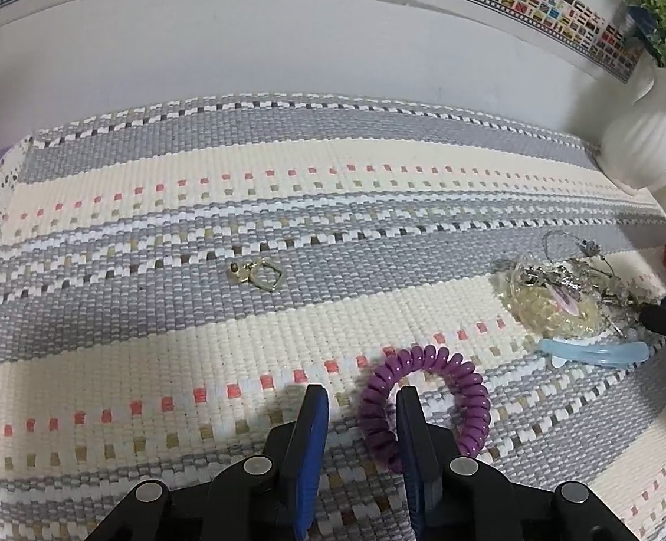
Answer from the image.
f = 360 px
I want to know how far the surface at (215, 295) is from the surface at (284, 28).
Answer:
0.218 m
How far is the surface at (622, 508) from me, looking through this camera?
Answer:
0.103 m
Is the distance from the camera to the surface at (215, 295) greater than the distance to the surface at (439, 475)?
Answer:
yes
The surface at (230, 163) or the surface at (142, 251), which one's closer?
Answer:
the surface at (142, 251)
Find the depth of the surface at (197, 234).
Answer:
0.171 m
